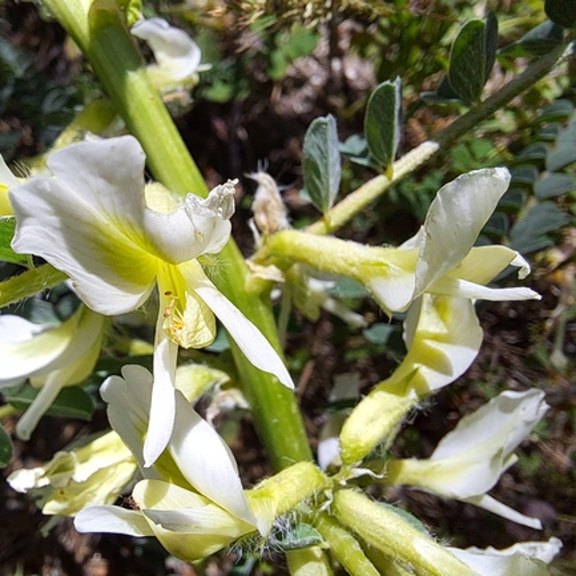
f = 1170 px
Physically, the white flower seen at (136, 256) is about 0.032 m in length.
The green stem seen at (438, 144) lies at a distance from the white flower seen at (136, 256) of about 0.051 m.
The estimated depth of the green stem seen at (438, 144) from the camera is 0.149 m.
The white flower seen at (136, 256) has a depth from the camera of 0.118 m.
